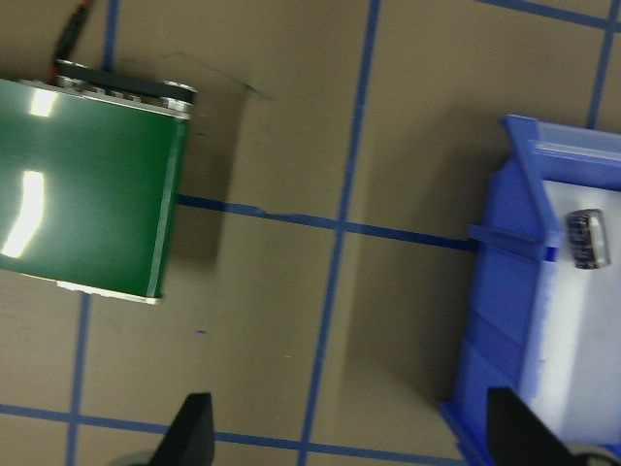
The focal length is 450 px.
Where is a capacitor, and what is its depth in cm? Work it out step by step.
Location: (588, 238)
Endpoints: (582, 210), (591, 268)
Size in the image = sqrt((591 - 582)^2 + (268 - 210)^2) = 59 px
Real size: about 6.0 cm
Distance from the camera = focal length * real size / size in the image = 450 * 6.0 / 59 = 45.8 cm
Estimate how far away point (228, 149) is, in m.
0.434
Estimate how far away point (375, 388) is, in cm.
47.7
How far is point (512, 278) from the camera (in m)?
0.385
